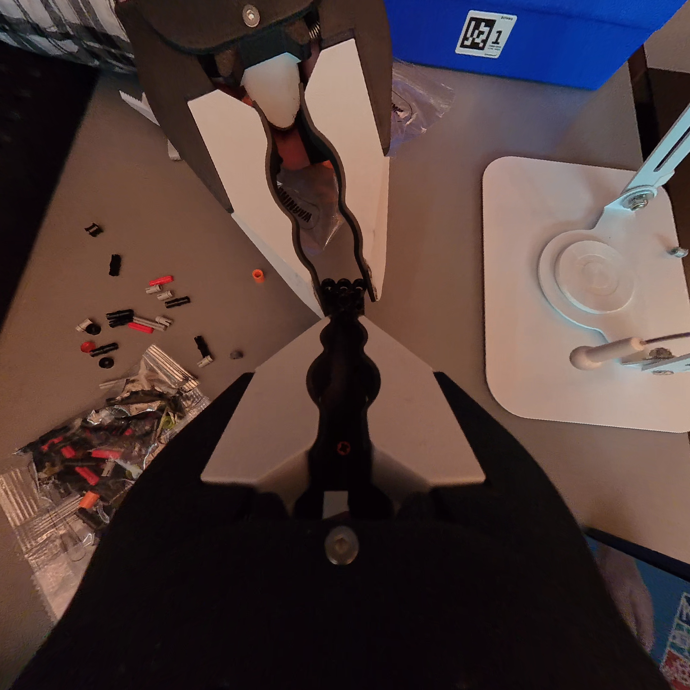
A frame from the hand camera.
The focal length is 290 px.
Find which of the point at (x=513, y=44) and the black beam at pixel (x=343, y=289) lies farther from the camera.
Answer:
the point at (x=513, y=44)
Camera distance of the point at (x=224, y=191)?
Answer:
4.8 inches
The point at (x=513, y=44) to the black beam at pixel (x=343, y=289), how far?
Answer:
11.7 inches
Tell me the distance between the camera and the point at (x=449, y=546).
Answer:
1.9 inches
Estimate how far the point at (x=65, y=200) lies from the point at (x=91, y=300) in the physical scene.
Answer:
3.5 inches
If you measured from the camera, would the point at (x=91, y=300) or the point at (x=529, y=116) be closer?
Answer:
the point at (x=91, y=300)
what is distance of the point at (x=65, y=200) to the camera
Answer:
8.9 inches
